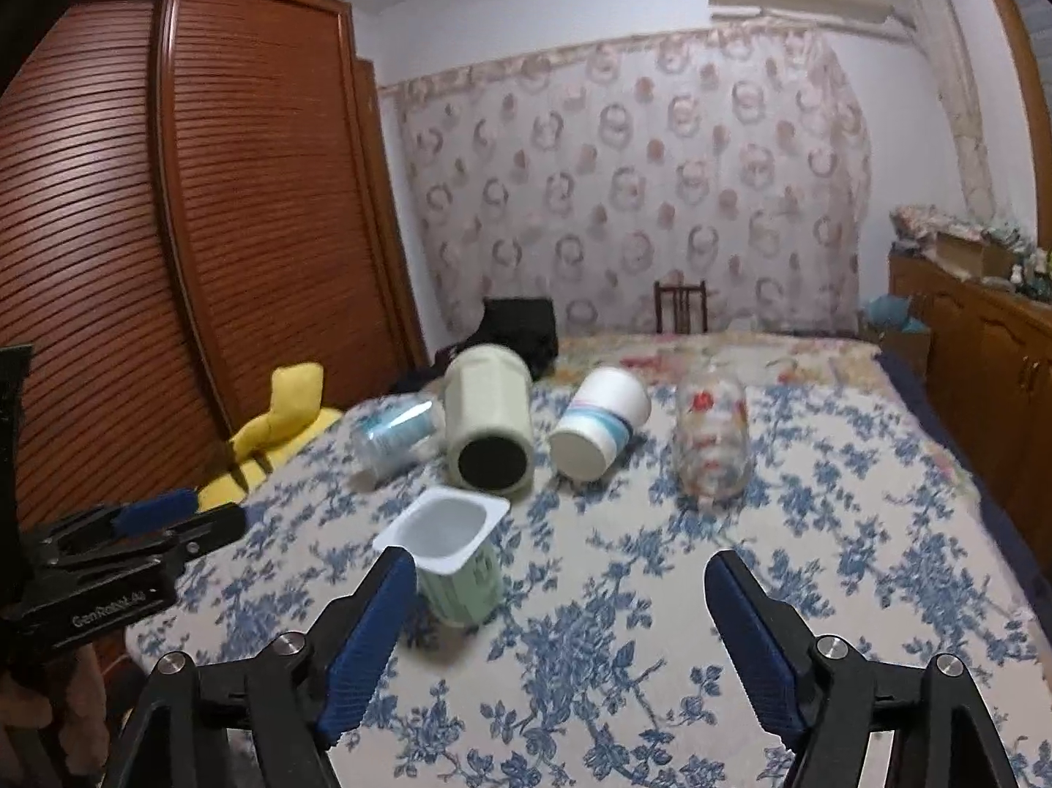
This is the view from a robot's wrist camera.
**Question:** The white paper cup near <607, 412> — how wide is it in reality in mm? No need to be exact.
**Answer:** 54 mm

**Question:** depth from camera for the white paper cup near <607, 412>
[mm] No need to be exact.
**Answer:** 349 mm

**Question:** What is the length of the white paper cup near <607, 412> at its widest or tallest, whichever is longer in mm? No need to be exact.
**Answer:** 102 mm

**Question:** The yellow plush toy near <269, 441> and the white paper cup near <607, 412>: distance in mm? No need to be exact.
**Answer:** 656 mm

